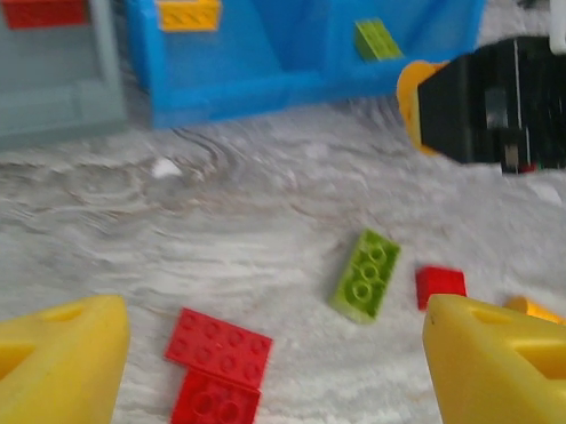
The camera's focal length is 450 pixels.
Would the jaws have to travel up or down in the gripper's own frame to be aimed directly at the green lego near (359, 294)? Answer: Go down.
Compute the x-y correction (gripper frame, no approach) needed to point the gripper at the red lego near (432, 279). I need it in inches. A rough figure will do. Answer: Move the gripper 5in right and 6in down.
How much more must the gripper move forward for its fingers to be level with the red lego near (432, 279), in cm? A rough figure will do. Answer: 20cm from the fingertips.
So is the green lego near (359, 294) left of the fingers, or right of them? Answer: It's right for the green lego near (359, 294).
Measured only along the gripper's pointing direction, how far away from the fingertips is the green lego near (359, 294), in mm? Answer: Around 181mm to go.
